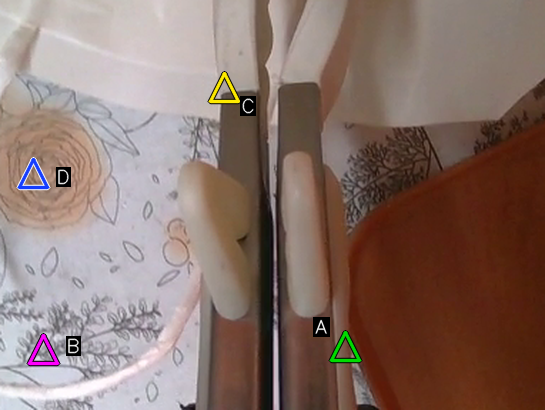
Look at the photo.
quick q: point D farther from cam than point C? Yep.
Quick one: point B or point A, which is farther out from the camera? Point B.
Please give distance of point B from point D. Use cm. 5.9cm.
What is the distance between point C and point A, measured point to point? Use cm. 4.8cm.
